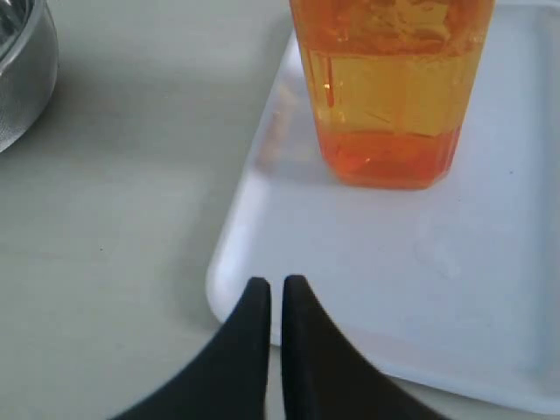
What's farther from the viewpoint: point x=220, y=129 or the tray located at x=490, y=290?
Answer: point x=220, y=129
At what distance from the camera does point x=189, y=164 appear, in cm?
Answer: about 30.5 cm
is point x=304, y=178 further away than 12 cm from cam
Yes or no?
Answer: yes
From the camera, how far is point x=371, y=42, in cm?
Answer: about 16.9 cm
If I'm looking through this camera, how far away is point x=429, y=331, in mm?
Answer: about 217 mm
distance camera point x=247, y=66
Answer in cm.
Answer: about 34.4 cm
